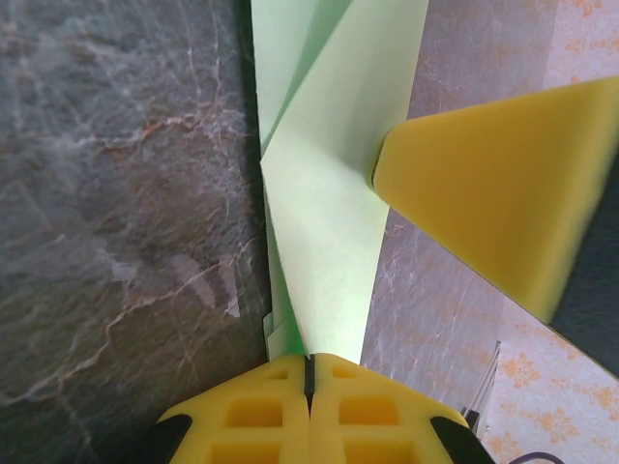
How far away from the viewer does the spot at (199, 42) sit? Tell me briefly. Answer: Roughly 2.4in from the viewpoint.
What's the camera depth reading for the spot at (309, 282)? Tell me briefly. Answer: 3.7in, roughly.
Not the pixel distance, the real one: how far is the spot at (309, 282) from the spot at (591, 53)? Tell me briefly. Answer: About 25.8in.
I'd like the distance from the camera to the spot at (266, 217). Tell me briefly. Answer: About 3.2in from the camera.
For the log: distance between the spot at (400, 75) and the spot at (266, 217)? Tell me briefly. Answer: Close to 2.3in.
